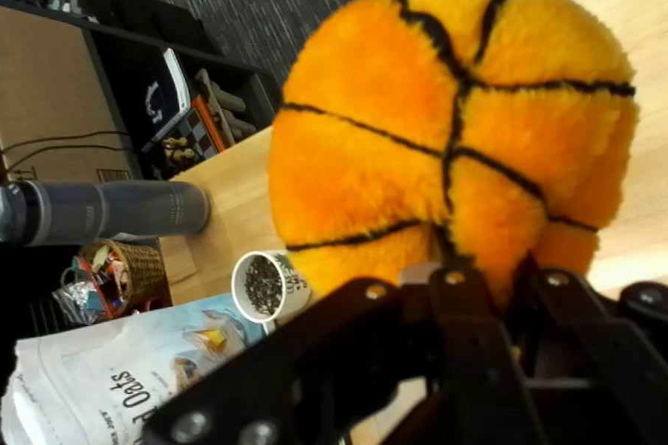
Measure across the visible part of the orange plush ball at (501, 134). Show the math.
True size ≈ 9.8 cm
Edge pixels: (273, 124), (630, 140)
Apparent size = √((630 - 273)² + (140 - 124)²) = 357 px
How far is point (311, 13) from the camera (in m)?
1.81
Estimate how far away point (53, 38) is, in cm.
131.8
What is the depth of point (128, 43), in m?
1.53
